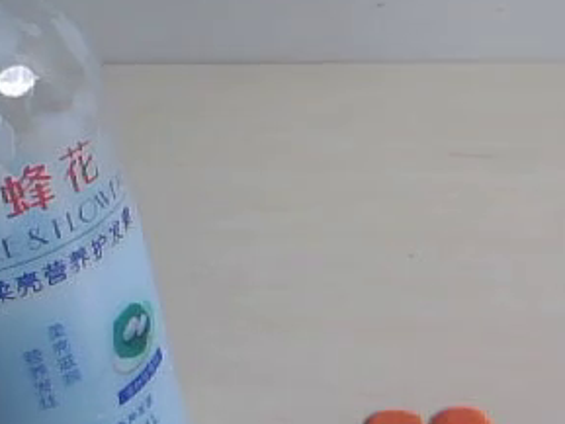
Find the depth of the point at [219, 14]. Reply in plain English.

The point at [219, 14] sits 72.7 centimetres from the camera.

At what distance from the camera does the blue bottle @ [6, 294] appear? Reply in plain English.

The blue bottle @ [6, 294] appears at a camera distance of 30.0 centimetres.

Check whether the point at [235, 42] lies at a greater depth than the point at [456, 344]. Reply YES or NO.

YES

Estimate the true distance between the point at [235, 42] and the blue bottle @ [6, 294]. Reply in plain English.

Measured point to point, the point at [235, 42] and the blue bottle @ [6, 294] are 46.4 centimetres apart.

